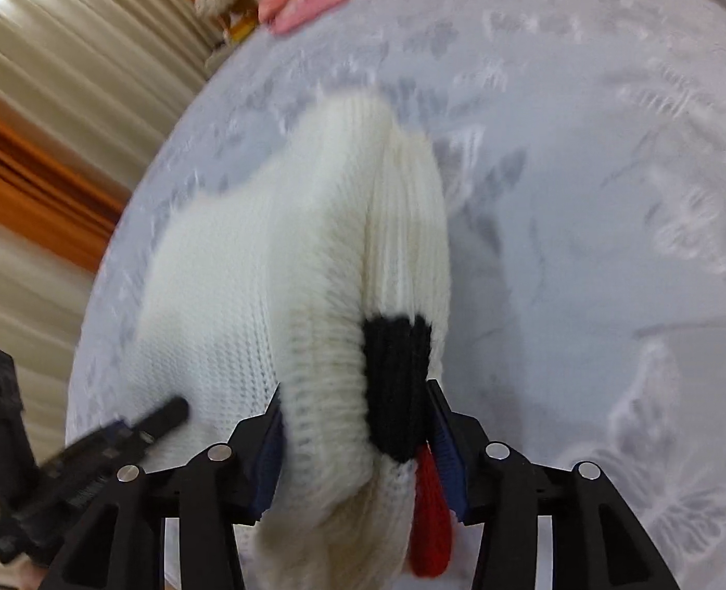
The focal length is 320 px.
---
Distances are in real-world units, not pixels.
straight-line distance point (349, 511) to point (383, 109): 16.5 centimeters
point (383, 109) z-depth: 13.3 centimeters
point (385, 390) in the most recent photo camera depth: 9.4 centimeters
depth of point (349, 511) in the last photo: 8.8 centimeters
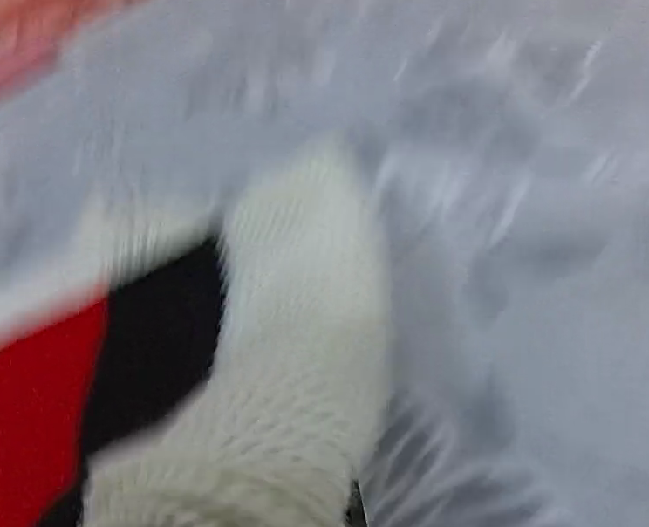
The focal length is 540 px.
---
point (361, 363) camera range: 13.8 centimeters
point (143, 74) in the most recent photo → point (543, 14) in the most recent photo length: 35.5 centimeters
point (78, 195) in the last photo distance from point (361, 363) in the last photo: 25.7 centimeters
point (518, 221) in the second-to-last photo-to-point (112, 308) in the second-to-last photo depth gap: 22.6 centimeters
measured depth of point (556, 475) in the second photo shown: 12.8 centimeters
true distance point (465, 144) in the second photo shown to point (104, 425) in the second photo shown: 20.0 centimeters
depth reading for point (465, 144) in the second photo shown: 25.2 centimeters
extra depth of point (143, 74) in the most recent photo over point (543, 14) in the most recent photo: 9.9 centimeters
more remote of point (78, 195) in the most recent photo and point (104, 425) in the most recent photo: point (78, 195) in the most recent photo
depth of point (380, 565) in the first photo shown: 8.2 centimeters
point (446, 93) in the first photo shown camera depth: 23.8 centimeters
